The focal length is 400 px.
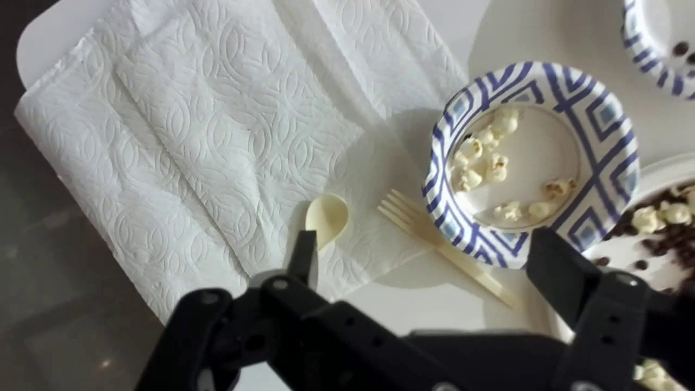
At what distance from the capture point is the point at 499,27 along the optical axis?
30.9cm

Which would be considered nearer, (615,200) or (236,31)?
(615,200)

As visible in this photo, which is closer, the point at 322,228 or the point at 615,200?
the point at 615,200

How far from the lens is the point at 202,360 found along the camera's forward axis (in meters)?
0.09

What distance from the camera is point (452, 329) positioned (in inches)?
14.08

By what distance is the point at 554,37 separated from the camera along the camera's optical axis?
304 millimetres

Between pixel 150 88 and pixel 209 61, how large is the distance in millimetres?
61

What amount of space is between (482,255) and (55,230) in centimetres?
143.1

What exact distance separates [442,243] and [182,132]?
247 mm

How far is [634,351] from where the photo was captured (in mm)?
82

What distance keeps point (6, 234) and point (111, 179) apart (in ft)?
4.23

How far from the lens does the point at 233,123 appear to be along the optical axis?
0.35 m

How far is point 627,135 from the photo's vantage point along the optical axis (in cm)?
27.7

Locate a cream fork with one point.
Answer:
(461, 260)

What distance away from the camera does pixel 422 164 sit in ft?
1.10

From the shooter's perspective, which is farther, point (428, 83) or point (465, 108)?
point (428, 83)

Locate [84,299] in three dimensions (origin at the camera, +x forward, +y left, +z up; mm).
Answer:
(1312, 874, -332)

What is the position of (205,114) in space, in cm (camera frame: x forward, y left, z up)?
(34.8, 12.6, 7.3)
